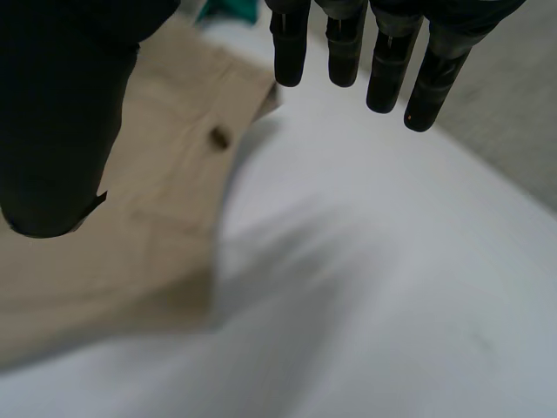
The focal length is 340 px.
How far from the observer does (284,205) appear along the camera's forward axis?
0.314 meters

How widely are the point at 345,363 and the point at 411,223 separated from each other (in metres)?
0.191

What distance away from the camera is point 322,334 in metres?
0.237

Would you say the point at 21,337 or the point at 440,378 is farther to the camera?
the point at 440,378

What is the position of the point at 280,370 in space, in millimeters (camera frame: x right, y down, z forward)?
(3, 102, 212)

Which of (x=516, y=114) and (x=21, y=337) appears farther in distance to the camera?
(x=516, y=114)

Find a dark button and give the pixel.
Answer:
[219, 136]

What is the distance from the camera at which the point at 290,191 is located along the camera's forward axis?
1.080 feet

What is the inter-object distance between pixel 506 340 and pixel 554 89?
40.6cm

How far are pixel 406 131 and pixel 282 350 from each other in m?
0.443

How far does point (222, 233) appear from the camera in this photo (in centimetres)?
26.6

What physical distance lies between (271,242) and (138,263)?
0.335ft

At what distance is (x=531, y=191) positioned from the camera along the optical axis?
55.6 cm

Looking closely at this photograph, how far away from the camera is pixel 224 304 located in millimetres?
228

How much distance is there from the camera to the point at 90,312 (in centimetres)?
19.7

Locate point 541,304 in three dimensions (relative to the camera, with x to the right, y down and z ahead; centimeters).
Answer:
(28.2, 10.4, 35.9)

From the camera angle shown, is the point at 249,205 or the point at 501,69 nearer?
the point at 249,205

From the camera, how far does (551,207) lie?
54.4 centimetres
